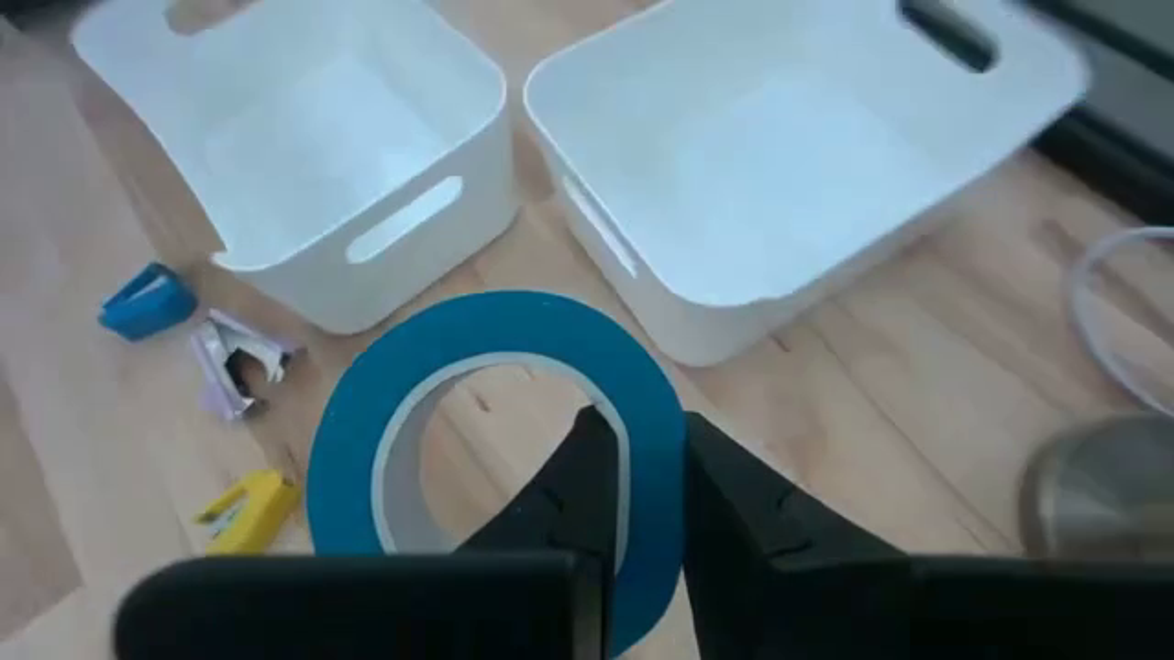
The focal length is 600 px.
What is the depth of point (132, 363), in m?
0.300
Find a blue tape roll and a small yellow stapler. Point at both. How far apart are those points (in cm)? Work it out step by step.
Blue tape roll: pixel (503, 323), depth: about 9.9 cm
Small yellow stapler: pixel (246, 514), depth: about 24.9 cm
Gap in the image plane: about 15.0 cm
Depth gap = 24.9 - 9.9 = 15.0 cm
Straight-line distance = sqrt(gap in the image plane^2 + depth gap^2) = sqrt(15.0^2 + 15.0^2) = 21.2 cm
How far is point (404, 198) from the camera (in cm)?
23.7
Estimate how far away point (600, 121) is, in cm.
29.5
